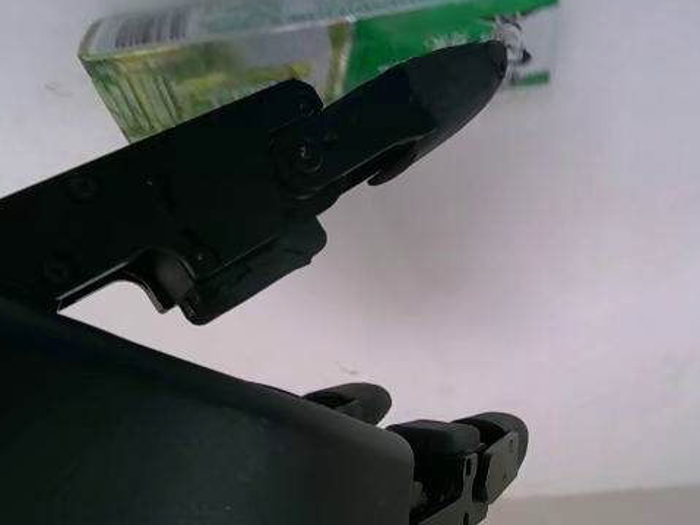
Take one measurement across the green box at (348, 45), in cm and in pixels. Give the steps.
Physical size: about 14.2 cm
Opposite edges: (95, 87), (556, 11)
Size in the image = sqrt((556 - 95)^2 + (87 - 11)^2) = 467 px
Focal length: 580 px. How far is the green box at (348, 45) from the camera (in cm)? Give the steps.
Depth = focal length * physical size / size in the image = 580 * 14.2 / 467 = 17.6 cm
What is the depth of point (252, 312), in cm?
32.9
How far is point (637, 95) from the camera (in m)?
0.222
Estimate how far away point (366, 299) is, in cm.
32.1
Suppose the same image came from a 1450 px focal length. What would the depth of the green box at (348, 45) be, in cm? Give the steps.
Depth = focal length * physical size / size in the image = 1450 * 14.2 / 467 = 44.1 cm
